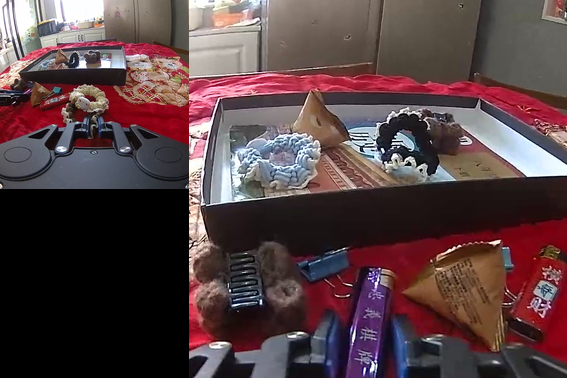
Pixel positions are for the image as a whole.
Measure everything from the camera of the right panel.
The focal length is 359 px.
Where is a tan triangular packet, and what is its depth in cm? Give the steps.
Pixel: (466, 290)
Opposite edges: (451, 321), (501, 245)
Span in the image = √((501 − 451)² + (321 − 245)²) = 91 px
Physical span ≈ 4.5 cm
Distance from the camera = focal length × physical span ÷ span in the image = 359 × 4.5 ÷ 91 = 17.8 cm
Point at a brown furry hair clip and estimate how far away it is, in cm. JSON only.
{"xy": [247, 287], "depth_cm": 15.1}
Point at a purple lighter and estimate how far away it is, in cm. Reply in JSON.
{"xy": [369, 328], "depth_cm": 13.6}
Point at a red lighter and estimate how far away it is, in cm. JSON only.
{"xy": [543, 294], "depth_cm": 18.6}
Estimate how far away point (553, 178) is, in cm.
24.0
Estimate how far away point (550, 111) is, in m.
0.573
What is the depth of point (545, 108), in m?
0.590
